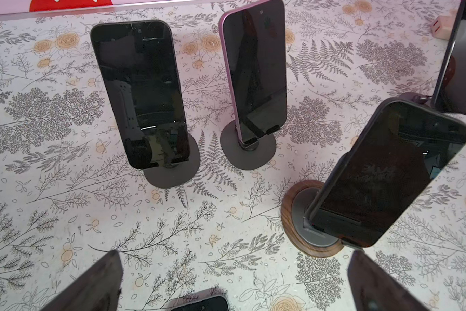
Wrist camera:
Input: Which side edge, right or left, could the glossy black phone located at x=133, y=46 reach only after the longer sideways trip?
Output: right
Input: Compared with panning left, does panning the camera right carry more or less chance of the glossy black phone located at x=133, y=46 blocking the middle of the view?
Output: less
